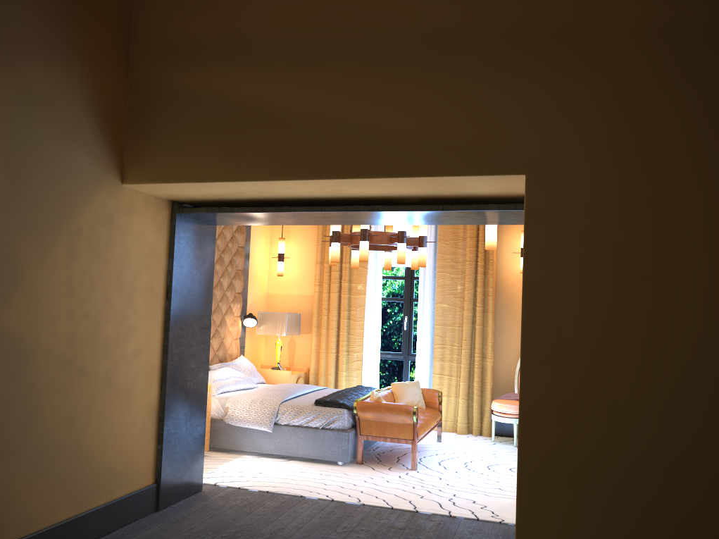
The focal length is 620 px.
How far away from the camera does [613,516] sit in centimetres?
302

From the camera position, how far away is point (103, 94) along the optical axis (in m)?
3.81

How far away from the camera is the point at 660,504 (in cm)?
296

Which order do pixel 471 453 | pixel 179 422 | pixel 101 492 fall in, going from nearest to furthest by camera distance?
1. pixel 101 492
2. pixel 179 422
3. pixel 471 453

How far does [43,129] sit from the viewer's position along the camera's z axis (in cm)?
336

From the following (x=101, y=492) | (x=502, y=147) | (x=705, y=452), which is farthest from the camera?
(x=101, y=492)

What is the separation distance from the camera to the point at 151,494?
4292mm

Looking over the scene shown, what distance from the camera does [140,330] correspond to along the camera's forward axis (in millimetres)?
4183

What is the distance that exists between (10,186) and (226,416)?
3.50m

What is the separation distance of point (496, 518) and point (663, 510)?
171 centimetres

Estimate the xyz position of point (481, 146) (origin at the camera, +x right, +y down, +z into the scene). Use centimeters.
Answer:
(65, -65, 335)

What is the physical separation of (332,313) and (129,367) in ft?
14.5

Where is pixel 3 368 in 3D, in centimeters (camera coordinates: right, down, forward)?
(-179, 50, 312)

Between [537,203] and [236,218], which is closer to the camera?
[537,203]

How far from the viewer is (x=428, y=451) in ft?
21.7

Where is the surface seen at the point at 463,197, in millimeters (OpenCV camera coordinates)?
(656, -452, 3943)

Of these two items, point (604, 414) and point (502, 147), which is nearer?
point (604, 414)

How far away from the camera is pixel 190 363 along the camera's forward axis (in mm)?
4704

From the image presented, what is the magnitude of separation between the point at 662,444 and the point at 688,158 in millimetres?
1391

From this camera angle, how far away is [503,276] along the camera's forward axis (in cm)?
796

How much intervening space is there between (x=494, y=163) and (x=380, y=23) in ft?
3.46

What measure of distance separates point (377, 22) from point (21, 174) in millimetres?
2087

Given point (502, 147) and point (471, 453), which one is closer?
point (502, 147)
